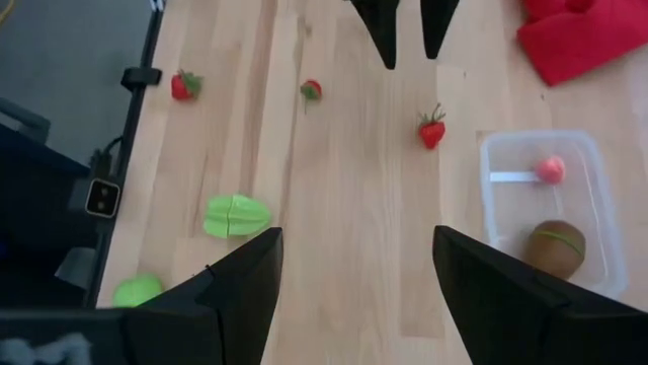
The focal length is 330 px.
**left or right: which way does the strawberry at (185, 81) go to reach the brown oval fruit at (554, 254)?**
right

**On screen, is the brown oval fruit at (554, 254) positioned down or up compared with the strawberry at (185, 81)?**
down

